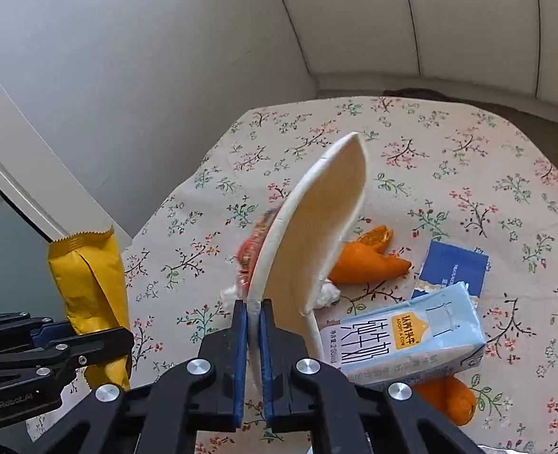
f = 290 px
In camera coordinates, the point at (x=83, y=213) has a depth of 32.2 centimeters.
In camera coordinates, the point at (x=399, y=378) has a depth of 14.2 centimeters.
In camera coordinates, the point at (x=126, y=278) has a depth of 33.2 centimeters.
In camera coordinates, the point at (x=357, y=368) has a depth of 15.5 centimeters.
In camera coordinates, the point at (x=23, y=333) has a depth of 12.2 centimeters.
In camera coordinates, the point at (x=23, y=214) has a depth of 25.2 centimeters.
